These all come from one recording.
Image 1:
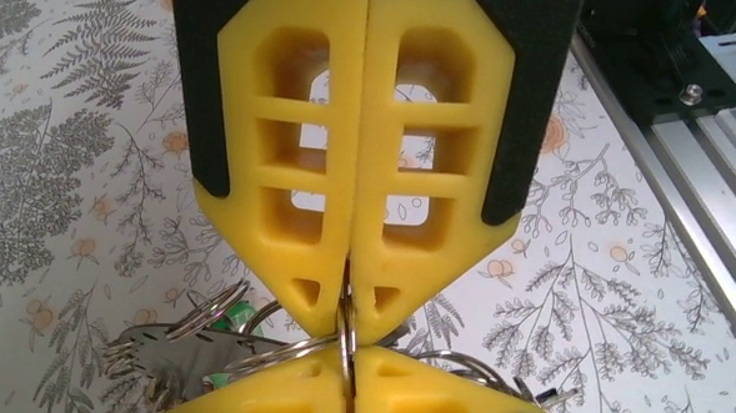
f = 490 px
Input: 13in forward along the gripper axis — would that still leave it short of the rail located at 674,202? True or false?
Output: False
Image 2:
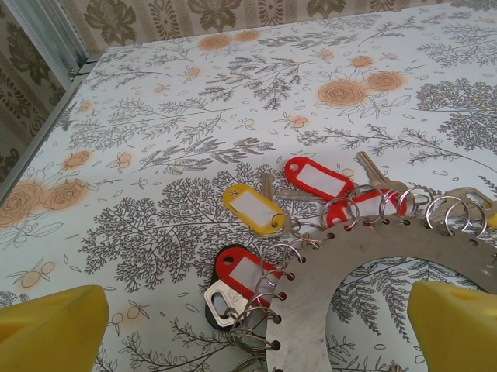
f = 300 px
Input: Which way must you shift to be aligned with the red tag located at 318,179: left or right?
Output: right
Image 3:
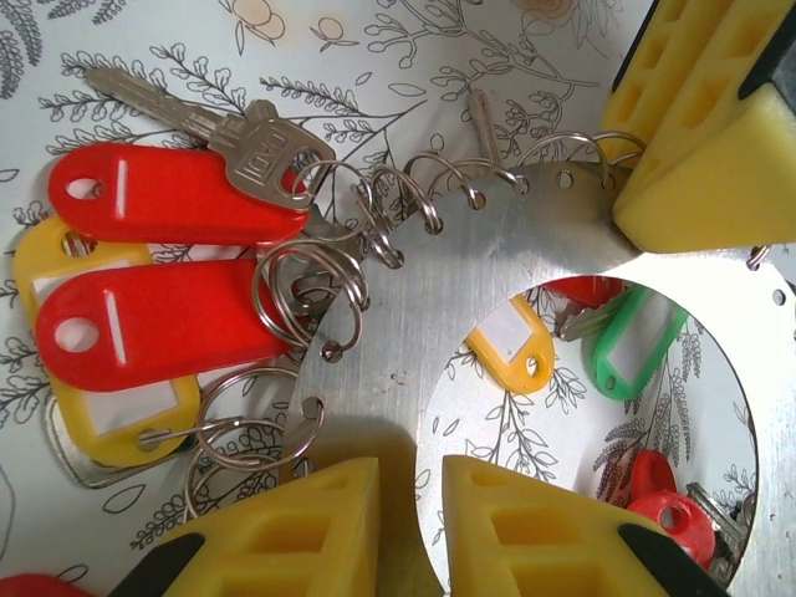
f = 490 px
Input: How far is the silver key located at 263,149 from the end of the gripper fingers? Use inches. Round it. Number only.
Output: 3
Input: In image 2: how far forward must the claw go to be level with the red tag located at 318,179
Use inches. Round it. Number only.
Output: 5
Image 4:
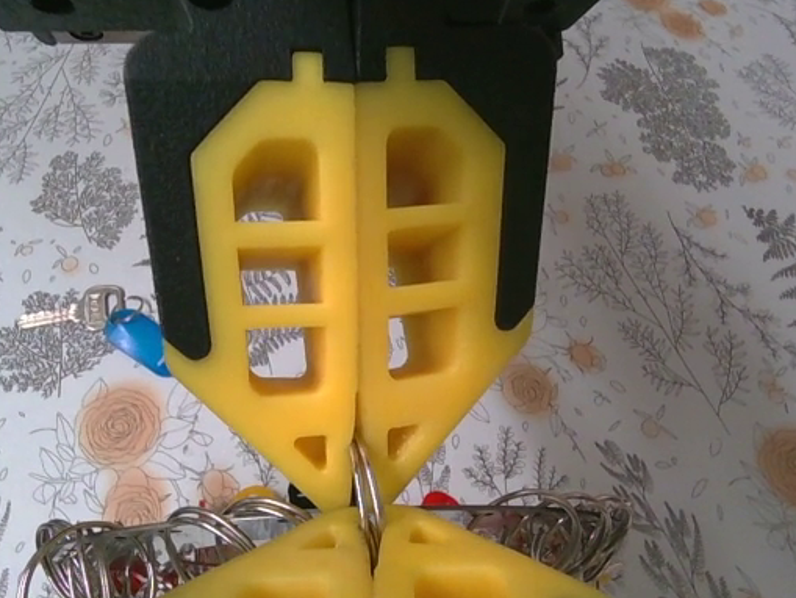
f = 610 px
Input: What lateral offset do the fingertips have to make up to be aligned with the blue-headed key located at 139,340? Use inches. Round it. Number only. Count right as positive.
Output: -4
